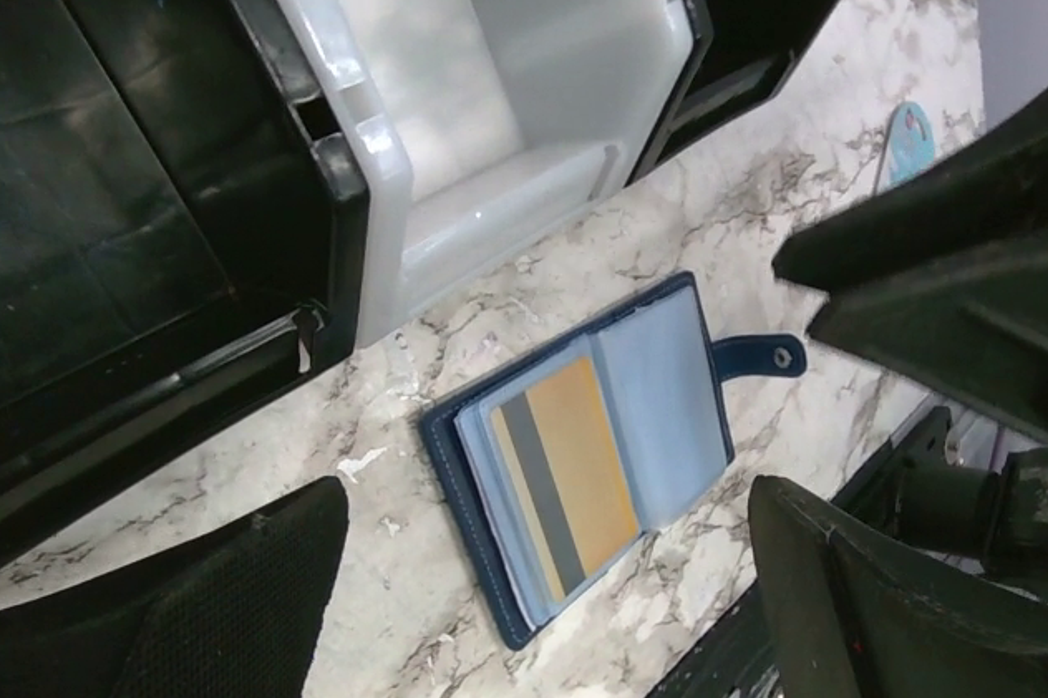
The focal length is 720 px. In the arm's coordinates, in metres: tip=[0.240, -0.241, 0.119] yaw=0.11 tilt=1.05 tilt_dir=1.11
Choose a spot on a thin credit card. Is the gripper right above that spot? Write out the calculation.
Thin credit card: pixel (553, 435)
Going straight down, the gripper lands at: (322, 447)
Error right in the picture ~ 0.087 m
Error up in the picture ~ -0.002 m
Picture right, in the arm's axes = (cos(yaw), sin(yaw)) = (cos(0.11), sin(0.11)) = (0.994, 0.110)
Picture up, in the arm's axes = (-sin(yaw), cos(yaw)) = (-0.110, 0.994)
Move = error right * picture right + error up * picture up = 0.087 * (0.994, 0.110) + (-0.002) * (-0.110, 0.994) = (0.087, 0.008) m
New position = tip + move = (0.240, -0.241) + (0.087, 0.008) = (0.327, -0.233) m
Length of the move = sqrt(0.087**2 + 0.008**2) = 0.087 m
Lined up (within 0.02 m)? 0.087 >= 0.02, so no
